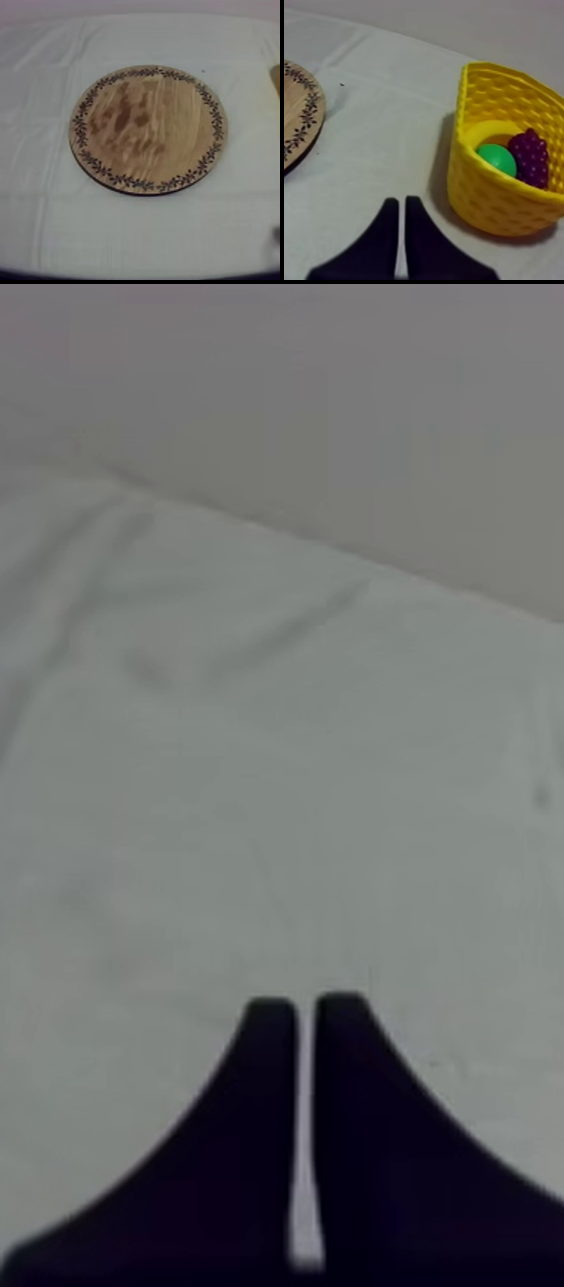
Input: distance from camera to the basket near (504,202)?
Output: 258 millimeters.
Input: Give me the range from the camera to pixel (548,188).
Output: 366 millimeters.
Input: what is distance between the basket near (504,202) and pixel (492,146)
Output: 103 millimeters.
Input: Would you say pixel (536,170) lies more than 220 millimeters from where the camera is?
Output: Yes.
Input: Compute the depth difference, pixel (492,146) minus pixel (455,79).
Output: -193 millimeters.
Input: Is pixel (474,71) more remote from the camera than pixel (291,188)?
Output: Yes.
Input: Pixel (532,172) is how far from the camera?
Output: 353 millimeters.
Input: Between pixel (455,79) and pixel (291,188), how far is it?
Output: 364 millimeters.
